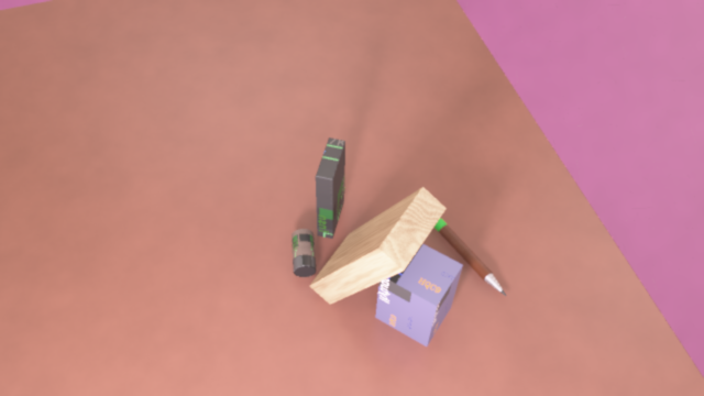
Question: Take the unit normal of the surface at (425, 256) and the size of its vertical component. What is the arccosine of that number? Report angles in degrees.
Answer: 0

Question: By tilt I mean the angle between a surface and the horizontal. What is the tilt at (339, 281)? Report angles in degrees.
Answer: 90

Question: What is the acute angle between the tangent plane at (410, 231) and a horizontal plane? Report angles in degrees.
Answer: 29

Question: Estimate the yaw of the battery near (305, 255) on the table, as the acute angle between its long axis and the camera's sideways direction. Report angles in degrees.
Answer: 85

